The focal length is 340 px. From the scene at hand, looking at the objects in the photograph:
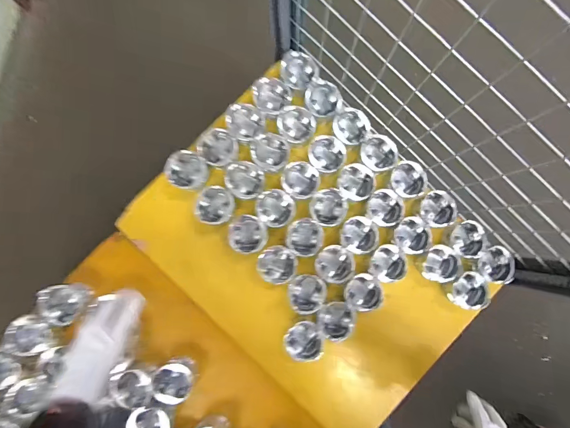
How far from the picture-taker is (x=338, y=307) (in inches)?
25.69

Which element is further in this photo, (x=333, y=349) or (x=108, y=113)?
(x=108, y=113)

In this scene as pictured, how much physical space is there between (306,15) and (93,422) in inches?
25.71

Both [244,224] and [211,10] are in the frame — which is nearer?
[244,224]

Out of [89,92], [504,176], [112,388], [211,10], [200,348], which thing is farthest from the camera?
[211,10]

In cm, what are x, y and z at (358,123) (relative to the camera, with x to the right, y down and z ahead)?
(14.8, -18.0, 66.5)

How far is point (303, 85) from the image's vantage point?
69.3 centimetres

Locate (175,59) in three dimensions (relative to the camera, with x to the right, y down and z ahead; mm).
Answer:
(-399, -570, 1286)

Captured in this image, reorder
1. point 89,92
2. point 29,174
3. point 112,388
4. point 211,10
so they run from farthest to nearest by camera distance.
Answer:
point 211,10
point 89,92
point 29,174
point 112,388

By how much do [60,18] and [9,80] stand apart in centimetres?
24.7

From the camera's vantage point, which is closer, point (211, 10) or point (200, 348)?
point (200, 348)

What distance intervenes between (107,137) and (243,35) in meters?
0.648

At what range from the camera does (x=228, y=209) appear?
2.126ft

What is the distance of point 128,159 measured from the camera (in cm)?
124.2

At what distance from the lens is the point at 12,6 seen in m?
1.045

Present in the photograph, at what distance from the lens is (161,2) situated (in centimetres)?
119.7

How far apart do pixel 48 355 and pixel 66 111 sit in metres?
0.753

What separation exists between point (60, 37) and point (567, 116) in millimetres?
1318

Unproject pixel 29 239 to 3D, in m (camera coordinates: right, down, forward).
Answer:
(-0.750, 0.076, 1.063)

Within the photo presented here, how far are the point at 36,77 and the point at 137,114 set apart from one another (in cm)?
28.6

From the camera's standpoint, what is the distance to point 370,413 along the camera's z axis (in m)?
0.672

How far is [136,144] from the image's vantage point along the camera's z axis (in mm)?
1258

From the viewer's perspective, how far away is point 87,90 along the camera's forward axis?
44.16 inches
